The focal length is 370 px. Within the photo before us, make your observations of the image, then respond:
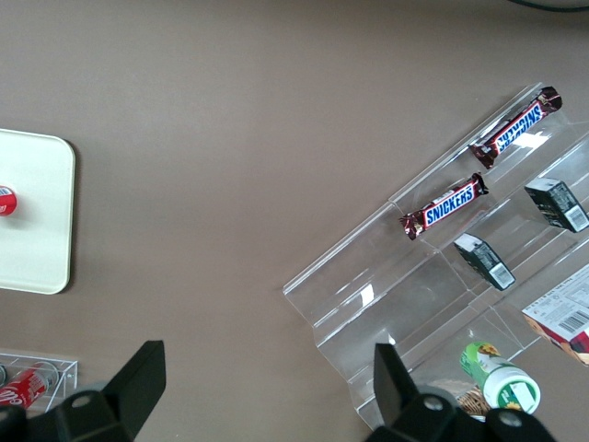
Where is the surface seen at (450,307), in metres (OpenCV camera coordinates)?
(0.253, 0.149, 0.617)

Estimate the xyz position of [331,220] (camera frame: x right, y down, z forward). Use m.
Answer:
(0.052, 0.004, 0.605)

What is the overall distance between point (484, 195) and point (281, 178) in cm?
31.8

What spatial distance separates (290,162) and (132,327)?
39.2 centimetres

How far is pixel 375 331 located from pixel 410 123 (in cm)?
34.7

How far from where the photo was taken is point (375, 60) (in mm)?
568

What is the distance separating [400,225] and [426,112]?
0.601 feet

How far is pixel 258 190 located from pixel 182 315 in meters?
0.252

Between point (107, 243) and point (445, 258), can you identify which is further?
point (107, 243)

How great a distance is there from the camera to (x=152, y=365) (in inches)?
4.96

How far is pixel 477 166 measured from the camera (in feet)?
1.910

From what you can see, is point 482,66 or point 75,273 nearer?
point 482,66

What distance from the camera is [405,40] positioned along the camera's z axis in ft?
1.853

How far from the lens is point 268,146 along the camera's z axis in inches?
23.16

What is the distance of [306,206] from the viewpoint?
0.602m

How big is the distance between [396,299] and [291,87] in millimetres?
388

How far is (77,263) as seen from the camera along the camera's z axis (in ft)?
2.027

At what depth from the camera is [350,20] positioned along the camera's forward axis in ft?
1.837

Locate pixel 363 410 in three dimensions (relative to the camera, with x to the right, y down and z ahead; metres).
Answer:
(0.097, 0.297, 0.568)

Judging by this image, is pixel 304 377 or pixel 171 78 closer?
pixel 171 78

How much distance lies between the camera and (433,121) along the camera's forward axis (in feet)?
1.917
